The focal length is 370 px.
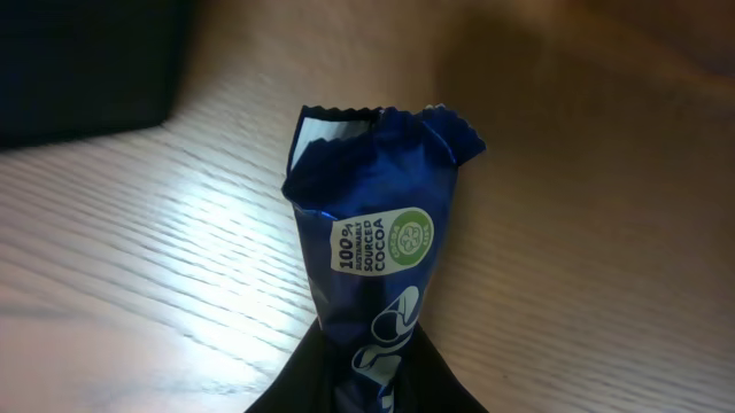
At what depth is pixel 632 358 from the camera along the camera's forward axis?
0.580 feet

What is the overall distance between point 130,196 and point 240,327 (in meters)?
0.075

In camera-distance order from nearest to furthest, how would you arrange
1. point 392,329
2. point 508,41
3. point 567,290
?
point 392,329
point 508,41
point 567,290

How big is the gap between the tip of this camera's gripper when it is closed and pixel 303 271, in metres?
0.075

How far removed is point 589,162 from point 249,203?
0.461 ft

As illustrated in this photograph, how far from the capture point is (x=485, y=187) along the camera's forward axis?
0.153 metres

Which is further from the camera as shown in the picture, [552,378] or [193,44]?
[552,378]

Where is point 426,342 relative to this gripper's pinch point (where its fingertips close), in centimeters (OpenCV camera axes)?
(1.3, -0.6, -1.7)

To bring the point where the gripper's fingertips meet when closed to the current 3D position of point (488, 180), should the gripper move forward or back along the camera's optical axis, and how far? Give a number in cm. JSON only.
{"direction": "forward", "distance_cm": 5.8}

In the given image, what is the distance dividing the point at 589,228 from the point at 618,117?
4.7 cm

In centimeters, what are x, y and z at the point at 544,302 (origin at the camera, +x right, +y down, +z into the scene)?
(8.2, 4.4, 16.8)

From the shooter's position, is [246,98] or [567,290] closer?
[246,98]

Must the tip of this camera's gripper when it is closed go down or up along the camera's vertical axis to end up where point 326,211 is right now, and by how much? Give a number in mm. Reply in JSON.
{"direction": "up", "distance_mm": 34}

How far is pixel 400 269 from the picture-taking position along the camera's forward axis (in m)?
0.068

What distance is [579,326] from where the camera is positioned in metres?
0.172

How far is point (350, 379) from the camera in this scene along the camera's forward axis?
2.87 inches

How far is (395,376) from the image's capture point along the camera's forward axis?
7.4 cm

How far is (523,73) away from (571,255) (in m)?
0.081

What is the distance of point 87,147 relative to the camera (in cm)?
15.0

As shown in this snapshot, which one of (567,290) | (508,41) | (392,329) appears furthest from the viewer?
(567,290)

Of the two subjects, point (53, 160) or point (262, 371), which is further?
point (262, 371)

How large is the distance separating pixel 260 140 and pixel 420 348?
10.6cm

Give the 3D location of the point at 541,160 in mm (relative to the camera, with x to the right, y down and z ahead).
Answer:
(72, -18, 150)

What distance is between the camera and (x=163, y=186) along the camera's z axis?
0.154 m

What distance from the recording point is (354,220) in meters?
0.065

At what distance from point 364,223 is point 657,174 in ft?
0.491

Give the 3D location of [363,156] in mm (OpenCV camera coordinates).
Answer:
(0, -9, 68)
